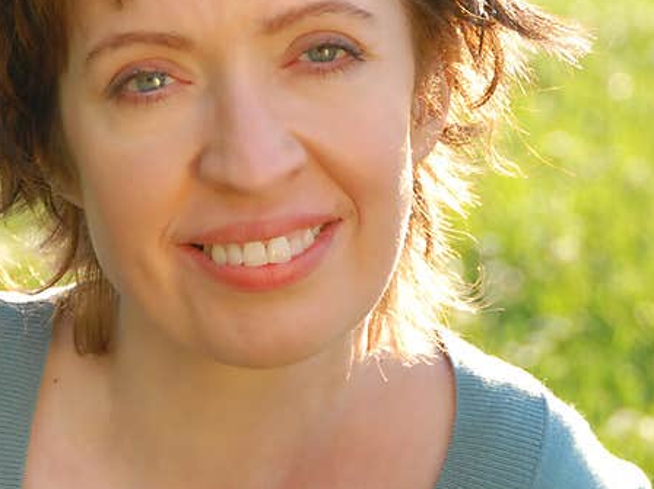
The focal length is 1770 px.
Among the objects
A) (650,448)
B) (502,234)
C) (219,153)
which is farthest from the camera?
(502,234)

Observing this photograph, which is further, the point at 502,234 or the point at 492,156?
the point at 502,234

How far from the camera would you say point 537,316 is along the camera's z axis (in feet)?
14.7

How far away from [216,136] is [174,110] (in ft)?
0.25

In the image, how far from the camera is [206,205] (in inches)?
94.5

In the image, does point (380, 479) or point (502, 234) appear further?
point (502, 234)

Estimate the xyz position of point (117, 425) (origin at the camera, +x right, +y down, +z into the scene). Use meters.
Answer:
(-0.33, 0.29, 2.83)

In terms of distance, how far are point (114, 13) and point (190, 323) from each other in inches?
17.6

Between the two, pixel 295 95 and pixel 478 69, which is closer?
pixel 295 95

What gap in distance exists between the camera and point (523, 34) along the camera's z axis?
284 cm

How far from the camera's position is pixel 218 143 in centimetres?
236

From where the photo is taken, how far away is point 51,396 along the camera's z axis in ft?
9.46

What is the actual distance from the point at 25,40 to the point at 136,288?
1.32ft

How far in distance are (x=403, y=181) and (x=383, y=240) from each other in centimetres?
9

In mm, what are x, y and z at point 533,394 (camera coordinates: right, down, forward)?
(330, 240, 2848)

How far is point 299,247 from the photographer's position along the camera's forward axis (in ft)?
8.09

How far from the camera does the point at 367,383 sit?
2.92 metres

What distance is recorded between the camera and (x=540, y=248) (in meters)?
4.84

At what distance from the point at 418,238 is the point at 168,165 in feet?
2.46

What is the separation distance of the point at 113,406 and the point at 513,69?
869mm

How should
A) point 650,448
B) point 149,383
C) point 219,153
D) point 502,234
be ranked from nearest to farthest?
point 219,153 < point 149,383 < point 650,448 < point 502,234

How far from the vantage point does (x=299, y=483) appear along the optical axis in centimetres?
284

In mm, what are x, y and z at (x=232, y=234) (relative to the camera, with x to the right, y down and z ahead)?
(-128, -14, 2398)
